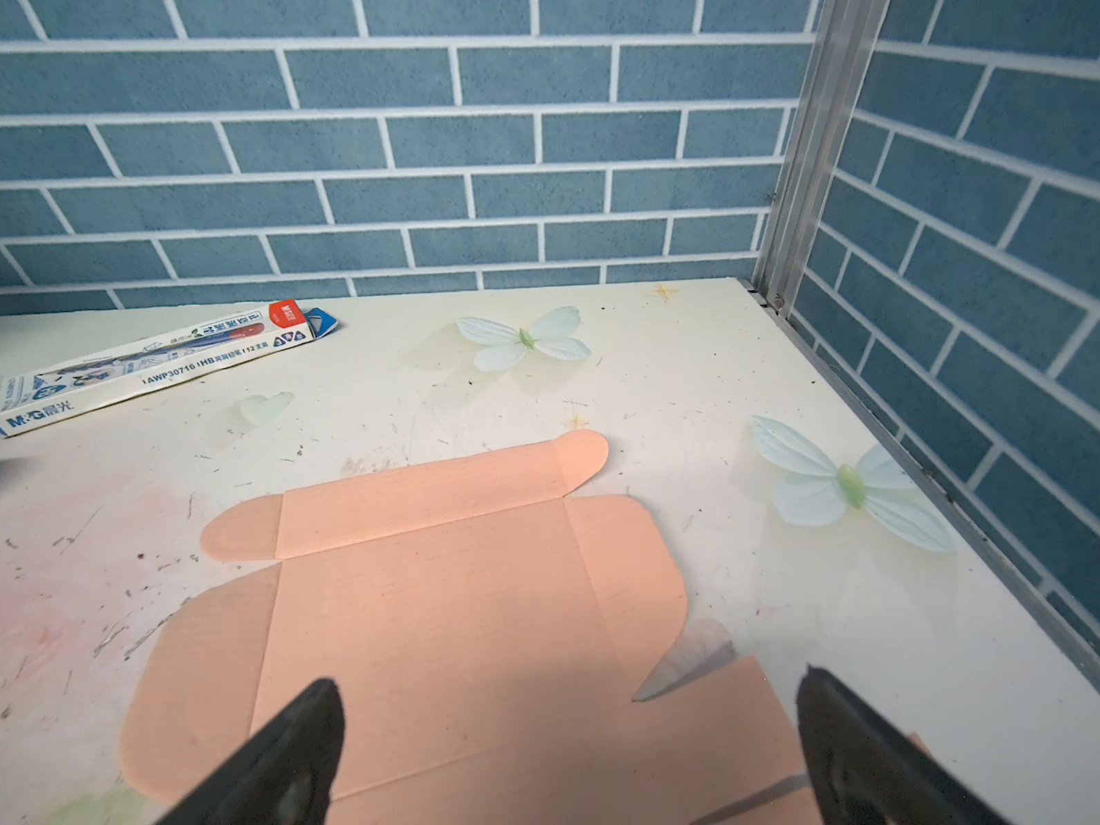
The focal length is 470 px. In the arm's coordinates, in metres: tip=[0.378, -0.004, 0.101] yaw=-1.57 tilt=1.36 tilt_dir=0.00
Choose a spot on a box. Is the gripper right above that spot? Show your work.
Box: pixel (45, 397)
Where the gripper would land: below the picture
Offset right in the picture: about -0.326 m
Offset up in the picture: about 0.204 m
Picture right, in the arm's axes = (cos(yaw), sin(yaw)) = (cos(-1.57), sin(-1.57)) = (0.001, -1.000)
Picture up, in the arm's axes = (-sin(yaw), cos(yaw)) = (1.000, 0.001)
Move = offset right * picture right + offset up * picture up = -0.326 * (0.001, -1.000) + 0.204 * (1.000, 0.001) = (0.204, 0.326) m
Target = tip + move = (0.378, -0.004) + (0.204, 0.326) = (0.582, 0.322) m
Length of the move = sqrt(0.204^2 + 0.326^2) = 0.385 m
Lined up (within 0.02 m)? 0.385 >= 0.02, so no
